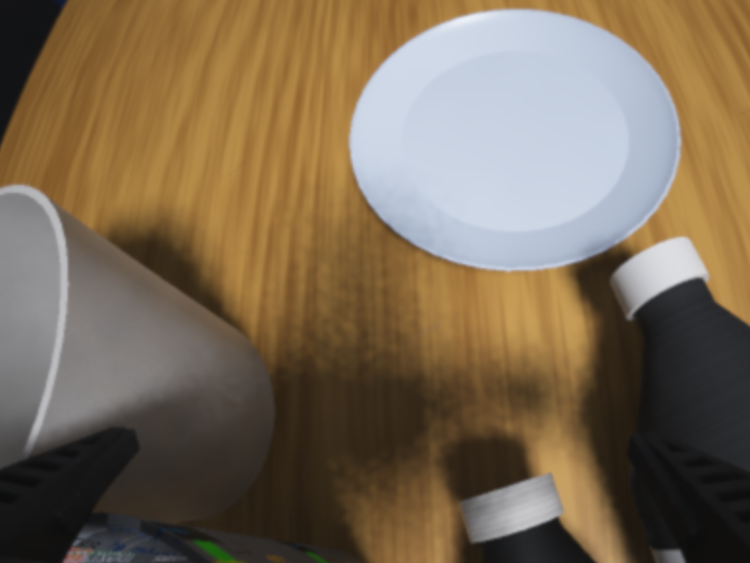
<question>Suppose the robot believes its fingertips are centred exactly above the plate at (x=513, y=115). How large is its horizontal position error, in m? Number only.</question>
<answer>0.144</answer>
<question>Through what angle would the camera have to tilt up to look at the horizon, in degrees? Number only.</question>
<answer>63</answer>
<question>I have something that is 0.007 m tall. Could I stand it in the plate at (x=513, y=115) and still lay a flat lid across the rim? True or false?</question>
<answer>true</answer>
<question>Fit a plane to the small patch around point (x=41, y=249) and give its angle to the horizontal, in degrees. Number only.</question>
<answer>89</answer>
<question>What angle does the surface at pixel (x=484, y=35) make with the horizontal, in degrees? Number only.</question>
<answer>25</answer>
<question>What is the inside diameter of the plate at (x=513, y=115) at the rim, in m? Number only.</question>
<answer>0.141</answer>
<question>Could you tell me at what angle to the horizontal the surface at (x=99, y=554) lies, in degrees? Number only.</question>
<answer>83</answer>
